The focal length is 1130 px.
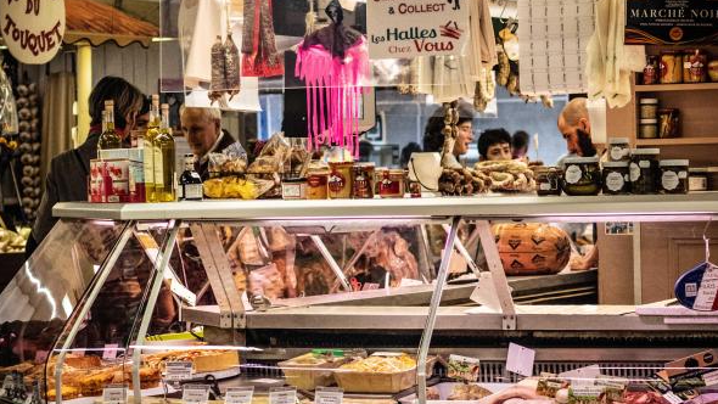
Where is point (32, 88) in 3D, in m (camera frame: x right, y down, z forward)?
(-3.31, -1.15, 11.46)

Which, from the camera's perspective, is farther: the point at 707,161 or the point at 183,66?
the point at 707,161

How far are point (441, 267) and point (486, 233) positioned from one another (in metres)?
0.25

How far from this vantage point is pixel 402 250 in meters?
5.49

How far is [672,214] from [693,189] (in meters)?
3.92

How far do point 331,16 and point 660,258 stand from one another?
1994 mm

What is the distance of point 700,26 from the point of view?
4966mm

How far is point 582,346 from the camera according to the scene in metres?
4.60

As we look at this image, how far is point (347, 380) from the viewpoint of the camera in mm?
4310

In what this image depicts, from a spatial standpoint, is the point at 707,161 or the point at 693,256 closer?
the point at 693,256

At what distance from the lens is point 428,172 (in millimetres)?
4882

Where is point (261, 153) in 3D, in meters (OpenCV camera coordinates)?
(-0.45, -0.22, 5.22)

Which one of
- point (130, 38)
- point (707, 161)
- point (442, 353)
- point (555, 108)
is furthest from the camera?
point (555, 108)

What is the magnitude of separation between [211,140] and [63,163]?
1.51 meters

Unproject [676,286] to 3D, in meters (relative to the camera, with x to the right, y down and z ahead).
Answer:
(1.26, 0.34, 4.48)

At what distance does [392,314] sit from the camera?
4.81m

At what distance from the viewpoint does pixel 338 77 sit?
220 inches

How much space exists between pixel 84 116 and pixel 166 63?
589cm

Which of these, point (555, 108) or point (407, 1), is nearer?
point (407, 1)

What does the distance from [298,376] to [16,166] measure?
788 centimetres

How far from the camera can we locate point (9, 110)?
10.8 metres

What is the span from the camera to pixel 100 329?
4533 mm

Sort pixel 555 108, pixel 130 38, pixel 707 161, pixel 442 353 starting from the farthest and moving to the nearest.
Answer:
pixel 555 108 → pixel 130 38 → pixel 707 161 → pixel 442 353
